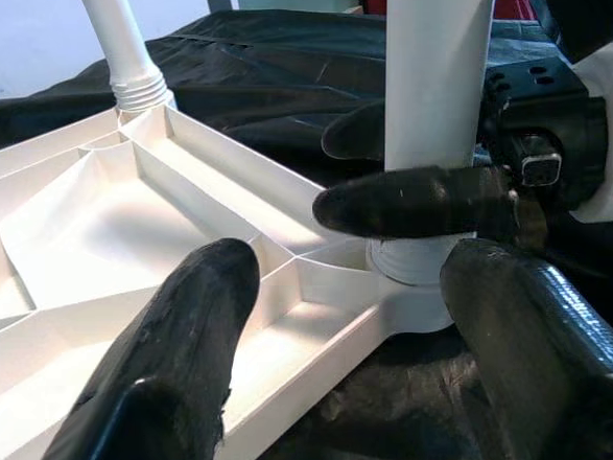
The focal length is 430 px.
Question: Is the point at (407, 216) out past 9 in from the camera? (Y/N)
Answer: N.

Question: What depth does the camera see the point at (509, 418) at?
Answer: 2.8 in.

Question: Does the point at (570, 201) appear closer to the camera than the point at (180, 305) in this picture? (Y/N)
Answer: N.

Question: Give the depth of the point at (438, 46) relative to the camera.
Answer: 5.5 in.

Question: what depth is the point at (191, 146) at
Answer: 13.6 in.

Question: Give the depth of the point at (552, 354) relative to the camera.
Answer: 2.4 in.

